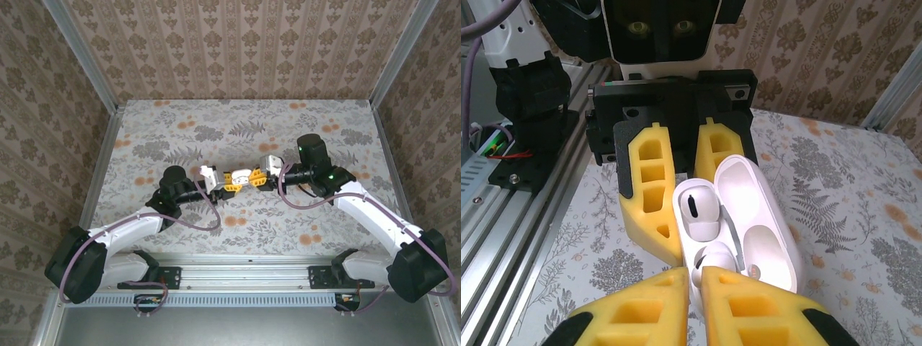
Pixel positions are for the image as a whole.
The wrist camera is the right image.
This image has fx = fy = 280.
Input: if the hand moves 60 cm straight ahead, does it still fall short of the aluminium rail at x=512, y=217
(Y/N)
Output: N
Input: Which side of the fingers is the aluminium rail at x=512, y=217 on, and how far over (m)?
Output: left 0.237 m
